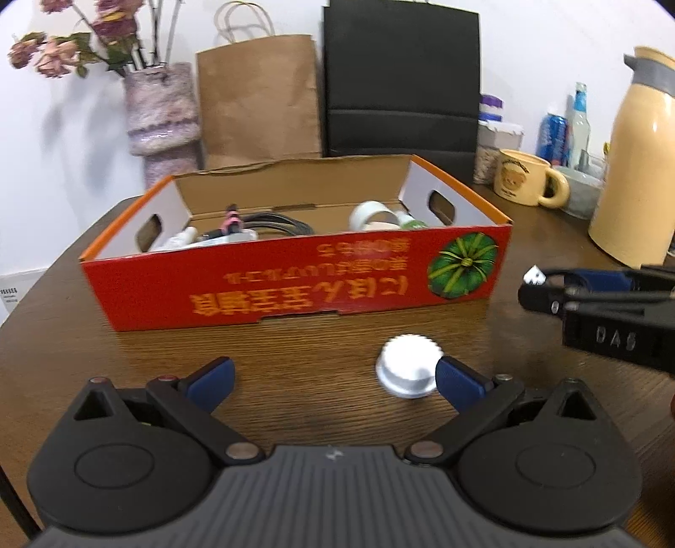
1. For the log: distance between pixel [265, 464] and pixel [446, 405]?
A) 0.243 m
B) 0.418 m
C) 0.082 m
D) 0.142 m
D
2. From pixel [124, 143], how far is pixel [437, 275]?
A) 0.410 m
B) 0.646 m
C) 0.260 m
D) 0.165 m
B
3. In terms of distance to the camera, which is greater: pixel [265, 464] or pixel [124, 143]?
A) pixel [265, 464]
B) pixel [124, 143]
B
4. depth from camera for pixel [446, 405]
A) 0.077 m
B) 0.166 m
B
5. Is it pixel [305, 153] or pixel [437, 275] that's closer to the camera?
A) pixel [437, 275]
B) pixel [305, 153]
A
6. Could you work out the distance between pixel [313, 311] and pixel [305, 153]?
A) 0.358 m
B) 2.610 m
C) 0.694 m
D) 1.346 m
A
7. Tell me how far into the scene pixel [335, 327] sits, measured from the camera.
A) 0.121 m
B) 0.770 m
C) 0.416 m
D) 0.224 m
D
